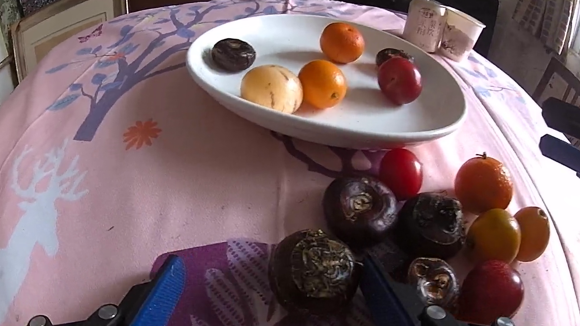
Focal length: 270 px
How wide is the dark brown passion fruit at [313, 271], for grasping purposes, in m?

0.038 m

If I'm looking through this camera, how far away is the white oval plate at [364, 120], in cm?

19.0 cm

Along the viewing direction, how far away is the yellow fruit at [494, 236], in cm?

10.5 cm

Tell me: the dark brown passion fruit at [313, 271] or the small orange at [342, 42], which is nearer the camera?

the dark brown passion fruit

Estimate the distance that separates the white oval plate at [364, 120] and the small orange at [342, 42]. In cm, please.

9.9 cm

